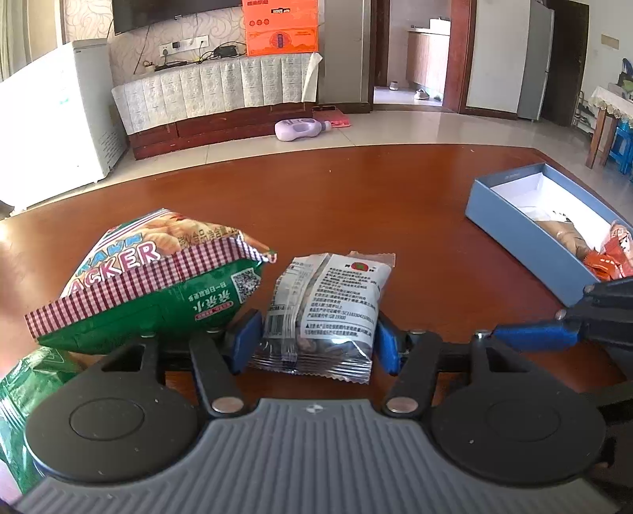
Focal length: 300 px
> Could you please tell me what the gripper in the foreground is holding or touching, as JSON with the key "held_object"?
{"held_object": "clear and silver snack packet with a white printed label"}
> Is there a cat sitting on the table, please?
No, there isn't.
> Could you estimate how far the blue box seen at column 526, row 233 is from the camera (centimeters)?
20.3
> How far into the scene is the silver snack packet seen at column 325, row 312, counting from the camera (centimeters)?
13.5
> Tell me: pixel column 217, row 34 or the brown table seen at column 356, row 197, which is nearer the camera?
brown table seen at column 356, row 197
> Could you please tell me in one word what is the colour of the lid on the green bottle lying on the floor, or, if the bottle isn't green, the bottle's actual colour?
Purple
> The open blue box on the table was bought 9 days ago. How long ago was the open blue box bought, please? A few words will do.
9 days ago
